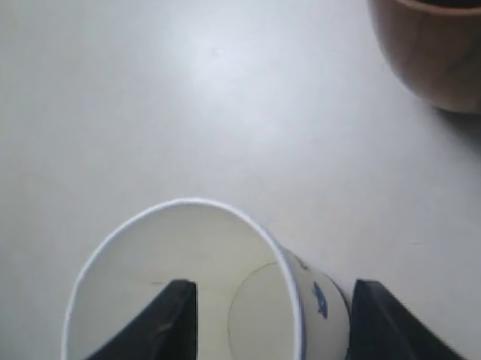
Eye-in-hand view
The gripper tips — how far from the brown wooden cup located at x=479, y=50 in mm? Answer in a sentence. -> The distance from the fingertips to the brown wooden cup located at x=479, y=50 is 90 mm.
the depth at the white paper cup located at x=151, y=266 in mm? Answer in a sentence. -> The white paper cup located at x=151, y=266 is at a depth of 164 mm.
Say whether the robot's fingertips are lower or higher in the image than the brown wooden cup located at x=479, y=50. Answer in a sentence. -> The robot's fingertips are lower in the image.
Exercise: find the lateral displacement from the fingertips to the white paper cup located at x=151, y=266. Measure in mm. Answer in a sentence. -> Measured left/right from the fingertips, the white paper cup located at x=151, y=266 sits 41 mm left.
